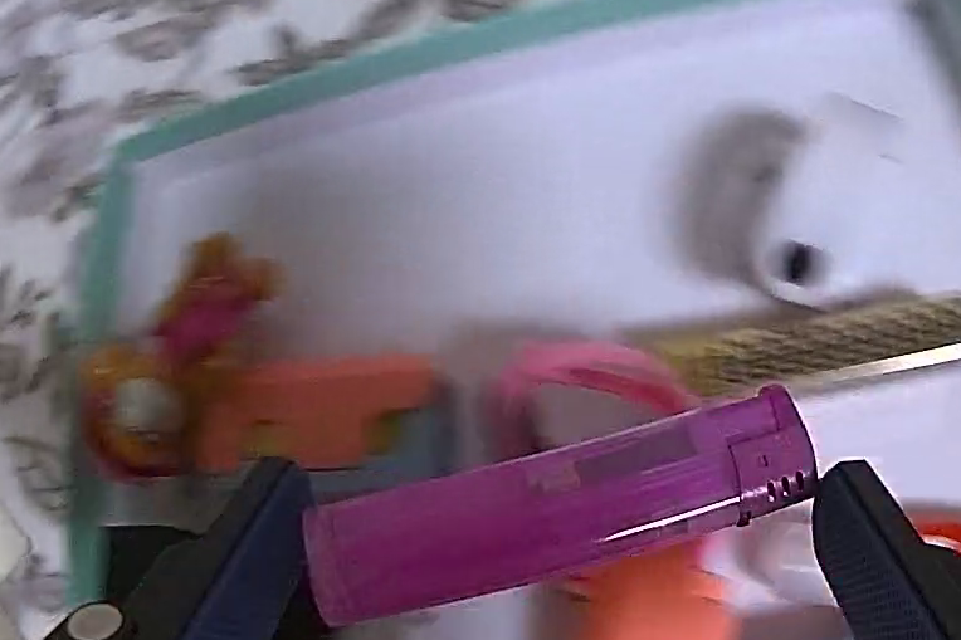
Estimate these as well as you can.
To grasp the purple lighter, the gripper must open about 0.8 in.
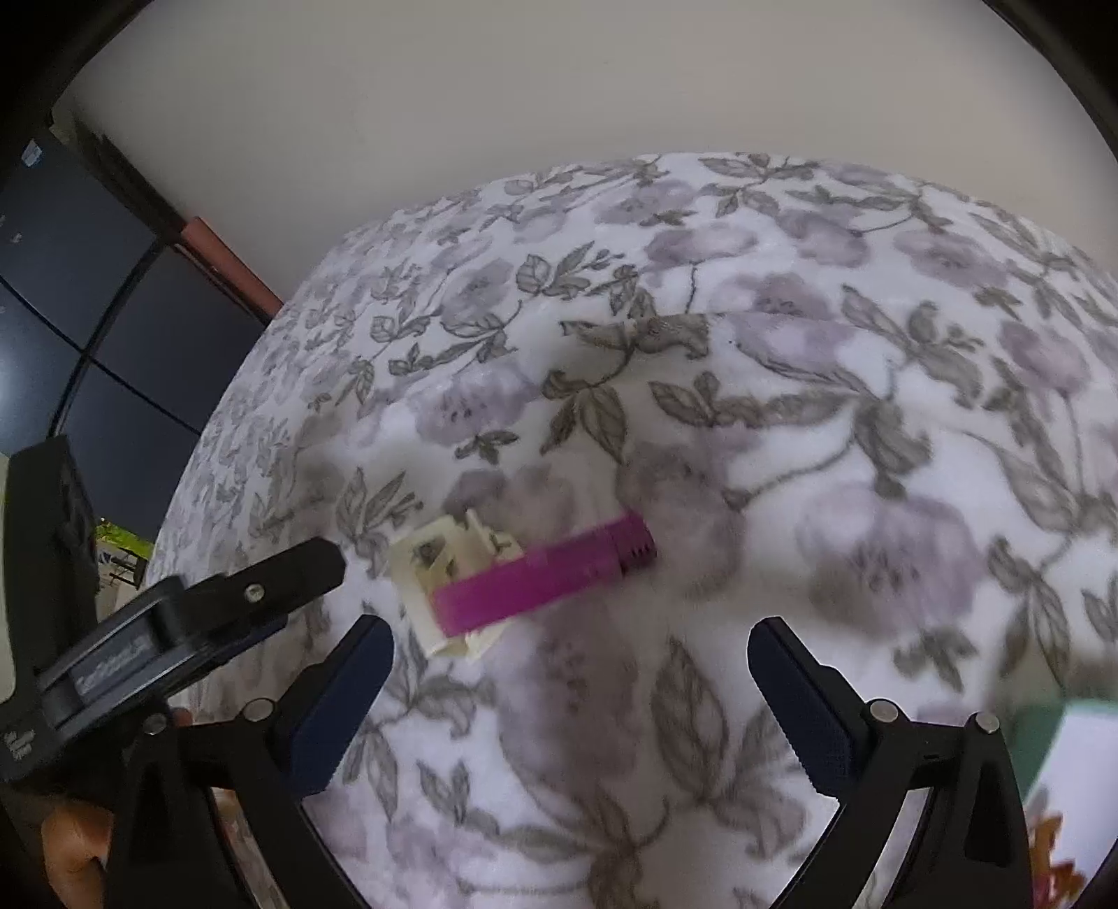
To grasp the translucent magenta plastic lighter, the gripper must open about 0.7 in.
